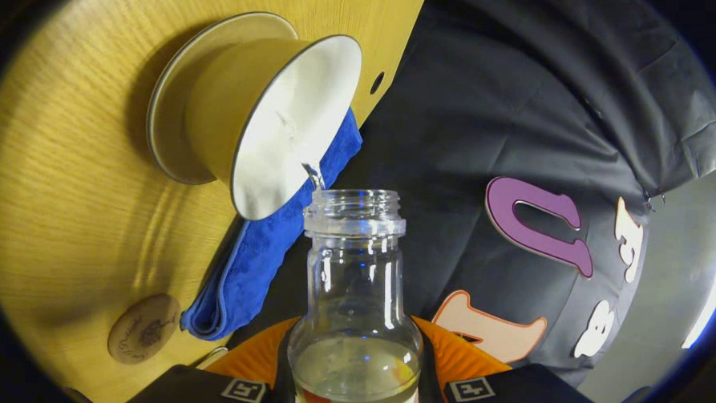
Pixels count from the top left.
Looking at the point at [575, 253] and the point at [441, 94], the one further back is the point at [441, 94].
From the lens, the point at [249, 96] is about 0.070 m away.
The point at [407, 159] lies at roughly 0.524 m from the camera.
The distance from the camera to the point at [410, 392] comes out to 0.071 m.
